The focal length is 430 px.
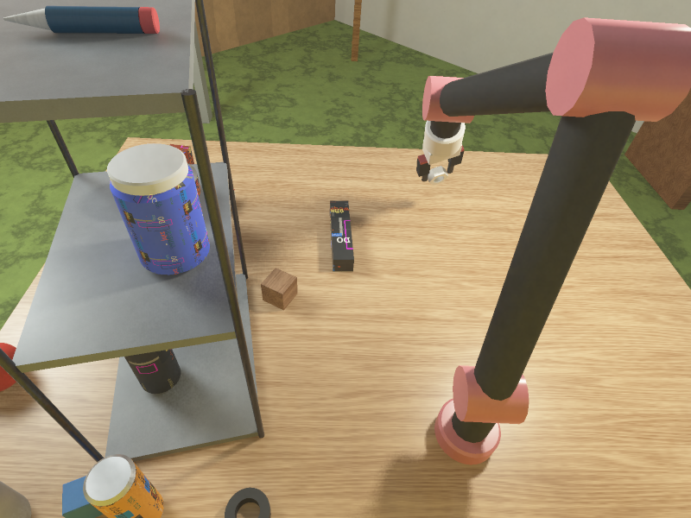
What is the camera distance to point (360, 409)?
677mm

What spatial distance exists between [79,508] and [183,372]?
0.711 feet

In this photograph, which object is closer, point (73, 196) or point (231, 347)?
point (73, 196)

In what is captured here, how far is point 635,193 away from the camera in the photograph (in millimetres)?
2297

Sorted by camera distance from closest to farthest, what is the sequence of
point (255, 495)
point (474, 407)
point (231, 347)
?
point (474, 407) → point (255, 495) → point (231, 347)

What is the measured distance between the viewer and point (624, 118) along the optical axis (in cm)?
33.1

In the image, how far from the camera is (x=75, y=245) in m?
0.523

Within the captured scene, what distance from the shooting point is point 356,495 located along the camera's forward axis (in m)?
0.590

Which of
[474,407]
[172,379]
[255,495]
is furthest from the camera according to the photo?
[172,379]

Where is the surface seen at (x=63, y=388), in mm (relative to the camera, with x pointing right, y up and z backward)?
(-443, -203, -676)

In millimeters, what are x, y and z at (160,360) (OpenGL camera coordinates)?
(-263, -144, -611)

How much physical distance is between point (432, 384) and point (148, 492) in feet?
1.424

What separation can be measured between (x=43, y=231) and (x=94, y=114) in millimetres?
1969

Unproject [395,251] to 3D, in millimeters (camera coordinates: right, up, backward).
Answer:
(107, 16, -931)

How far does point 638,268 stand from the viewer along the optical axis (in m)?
0.935

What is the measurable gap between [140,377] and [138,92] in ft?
1.593

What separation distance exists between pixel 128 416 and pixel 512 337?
551mm

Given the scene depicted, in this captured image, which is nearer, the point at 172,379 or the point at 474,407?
the point at 474,407

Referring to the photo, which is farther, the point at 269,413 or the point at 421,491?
the point at 269,413

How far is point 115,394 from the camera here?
2.165 ft

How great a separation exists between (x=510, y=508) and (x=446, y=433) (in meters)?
0.125

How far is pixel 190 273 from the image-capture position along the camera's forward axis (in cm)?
50.1

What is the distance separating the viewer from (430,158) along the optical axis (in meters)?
0.828
